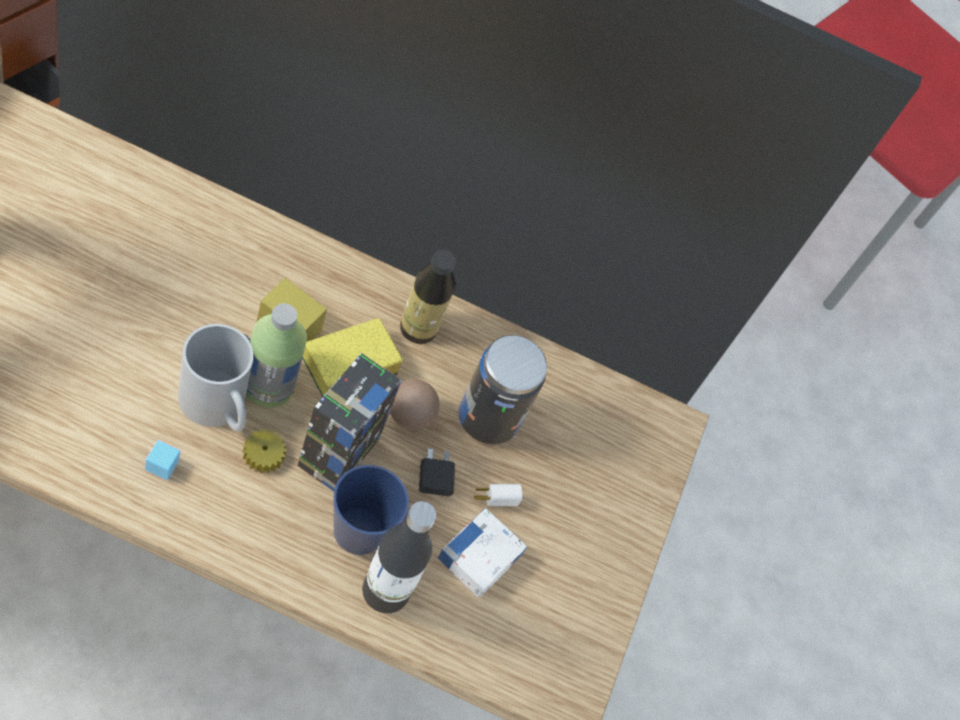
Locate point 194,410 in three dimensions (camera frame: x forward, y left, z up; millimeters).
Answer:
(1855, 357, -63)

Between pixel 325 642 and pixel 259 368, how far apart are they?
985 millimetres

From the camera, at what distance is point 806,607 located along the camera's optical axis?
9.685 feet

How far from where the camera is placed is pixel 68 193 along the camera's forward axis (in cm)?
200.8

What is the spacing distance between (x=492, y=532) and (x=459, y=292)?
24.67 inches

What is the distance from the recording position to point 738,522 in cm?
301.4

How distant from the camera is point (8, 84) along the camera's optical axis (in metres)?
2.752

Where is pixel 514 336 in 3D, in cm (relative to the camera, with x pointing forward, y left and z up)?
(187.5, -4.4, 3.0)

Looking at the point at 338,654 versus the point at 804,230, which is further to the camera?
the point at 338,654

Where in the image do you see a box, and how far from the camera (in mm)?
(482, 552), 1850 mm

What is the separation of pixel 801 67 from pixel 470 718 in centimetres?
140.1

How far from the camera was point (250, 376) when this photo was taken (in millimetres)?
1873

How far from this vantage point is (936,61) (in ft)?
10.358

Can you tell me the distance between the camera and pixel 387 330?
2016 mm

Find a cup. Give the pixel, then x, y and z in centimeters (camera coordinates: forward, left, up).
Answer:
(367,507), at (186.6, 14.2, -18.6)

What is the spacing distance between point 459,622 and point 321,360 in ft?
1.253

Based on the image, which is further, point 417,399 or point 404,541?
point 417,399

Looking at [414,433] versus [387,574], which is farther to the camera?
[414,433]

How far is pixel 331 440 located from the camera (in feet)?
5.850
